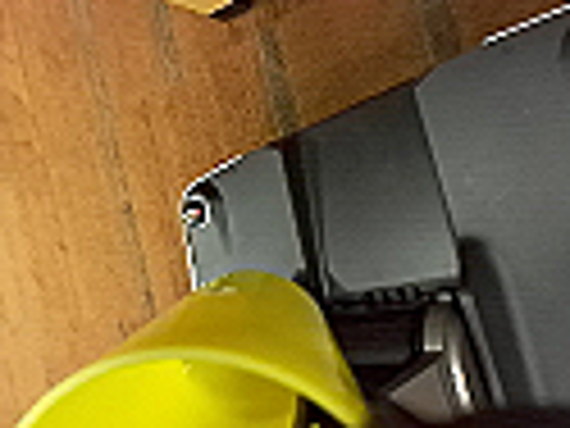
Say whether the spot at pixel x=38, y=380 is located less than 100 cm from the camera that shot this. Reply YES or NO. NO.
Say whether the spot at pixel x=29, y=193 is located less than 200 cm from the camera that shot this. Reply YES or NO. YES.
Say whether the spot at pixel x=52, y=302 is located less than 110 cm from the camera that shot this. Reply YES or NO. NO.
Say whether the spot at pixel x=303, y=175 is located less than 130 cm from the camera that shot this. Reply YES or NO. YES.
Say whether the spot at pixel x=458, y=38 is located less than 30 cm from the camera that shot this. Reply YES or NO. NO.
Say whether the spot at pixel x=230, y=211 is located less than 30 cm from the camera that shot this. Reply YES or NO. NO.
